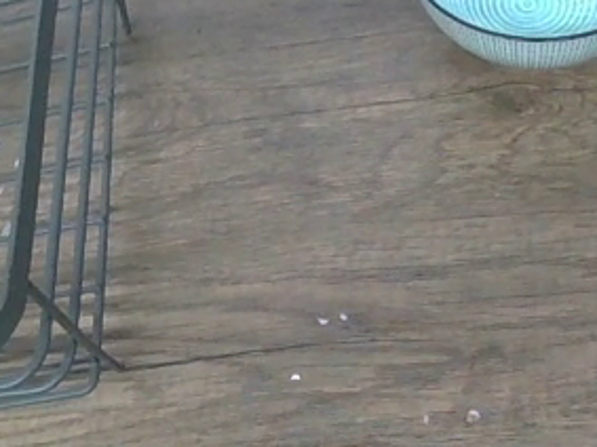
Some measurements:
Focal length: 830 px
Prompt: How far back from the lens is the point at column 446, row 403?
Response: 30.4 centimetres.

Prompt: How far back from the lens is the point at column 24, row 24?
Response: 43.7 centimetres.

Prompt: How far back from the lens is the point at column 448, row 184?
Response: 34.5 centimetres.

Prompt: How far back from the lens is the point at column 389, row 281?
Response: 33.1 centimetres.

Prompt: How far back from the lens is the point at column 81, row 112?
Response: 40.2 centimetres.

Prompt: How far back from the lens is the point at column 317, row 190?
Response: 35.7 centimetres.

